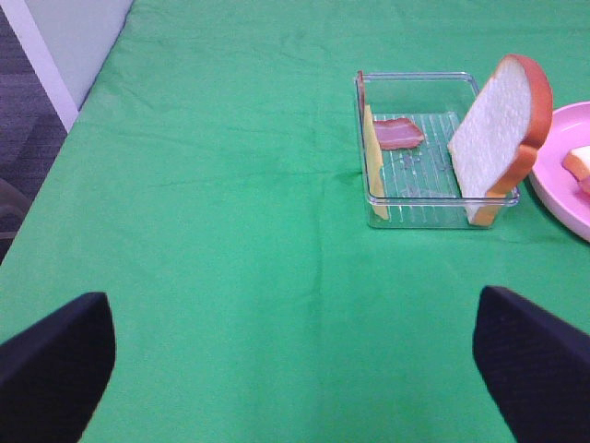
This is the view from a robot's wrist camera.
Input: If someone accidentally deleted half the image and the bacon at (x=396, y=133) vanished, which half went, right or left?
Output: right
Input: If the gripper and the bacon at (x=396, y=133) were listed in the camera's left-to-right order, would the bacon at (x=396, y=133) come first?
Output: no
